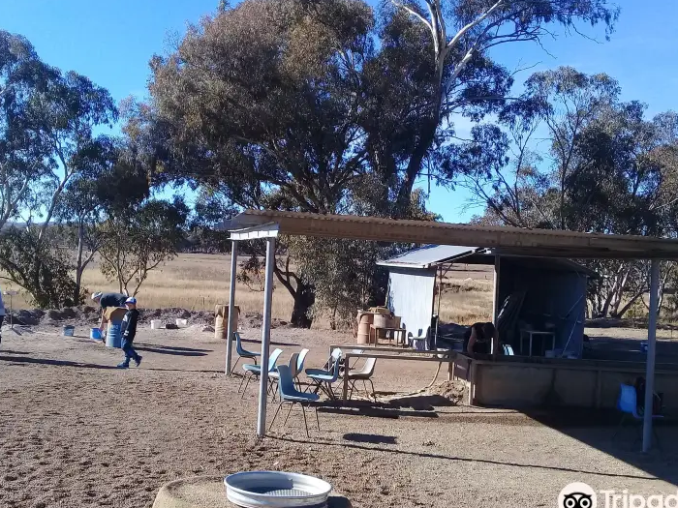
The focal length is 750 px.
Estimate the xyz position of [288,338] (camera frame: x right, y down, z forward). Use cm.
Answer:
(-125, 206, 1848)

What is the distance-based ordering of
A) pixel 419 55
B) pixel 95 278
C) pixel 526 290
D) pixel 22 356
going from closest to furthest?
1. pixel 22 356
2. pixel 526 290
3. pixel 419 55
4. pixel 95 278

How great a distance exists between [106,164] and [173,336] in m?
9.87

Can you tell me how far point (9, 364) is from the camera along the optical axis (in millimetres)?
11693

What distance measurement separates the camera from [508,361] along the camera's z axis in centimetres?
1036

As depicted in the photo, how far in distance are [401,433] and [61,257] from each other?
62.8ft

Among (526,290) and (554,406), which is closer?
(554,406)

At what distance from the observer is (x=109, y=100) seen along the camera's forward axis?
2545 cm

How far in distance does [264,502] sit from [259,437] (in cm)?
473

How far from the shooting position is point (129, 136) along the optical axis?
2554 centimetres

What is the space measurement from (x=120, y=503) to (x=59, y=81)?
21.6m

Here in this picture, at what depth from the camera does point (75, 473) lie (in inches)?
237

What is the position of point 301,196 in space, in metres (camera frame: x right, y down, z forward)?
(-1.16, -1.78, 23.47)

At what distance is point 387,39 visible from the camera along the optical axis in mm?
23846

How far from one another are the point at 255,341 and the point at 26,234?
11.3 metres

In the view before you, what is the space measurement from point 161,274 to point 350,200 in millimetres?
29887

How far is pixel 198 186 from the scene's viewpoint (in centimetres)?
2459

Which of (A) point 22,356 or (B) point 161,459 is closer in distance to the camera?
(B) point 161,459

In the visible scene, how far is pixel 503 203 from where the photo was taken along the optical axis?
27.5 metres

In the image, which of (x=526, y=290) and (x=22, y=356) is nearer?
(x=22, y=356)

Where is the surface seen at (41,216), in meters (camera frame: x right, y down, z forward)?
(-9.91, -1.26, 25.11)

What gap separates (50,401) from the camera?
8917 mm

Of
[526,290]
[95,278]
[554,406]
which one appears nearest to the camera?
[554,406]
